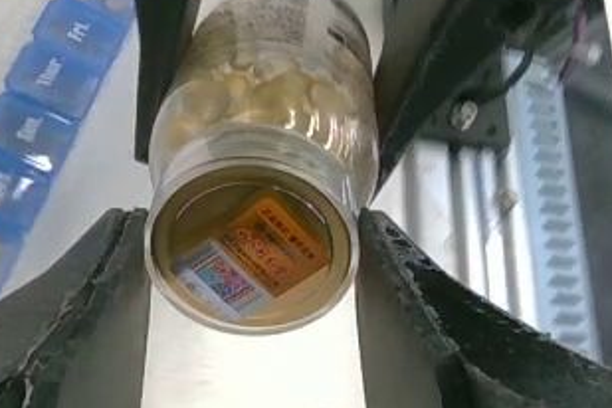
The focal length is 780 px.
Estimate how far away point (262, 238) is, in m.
0.140
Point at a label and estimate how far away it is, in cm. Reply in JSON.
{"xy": [262, 256], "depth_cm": 14.2}
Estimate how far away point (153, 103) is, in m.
0.187
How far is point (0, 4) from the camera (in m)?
0.383
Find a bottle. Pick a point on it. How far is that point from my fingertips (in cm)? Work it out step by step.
Where the fingertips would meet: at (256, 230), depth ≈ 14.9 cm
Bottle: at (266, 133), depth ≈ 14.5 cm
Ahead = object depth − fingertip depth = 14.5 − 14.9 = -0.4 cm
Right of the fingertips ≈ 0.2 cm
Down from the fingertips ≈ -1.9 cm
Straight-line distance = √(ahead² + right² + down²) = √((-0.4)² + 0.2² + (-1.9)²) = 2.0 cm
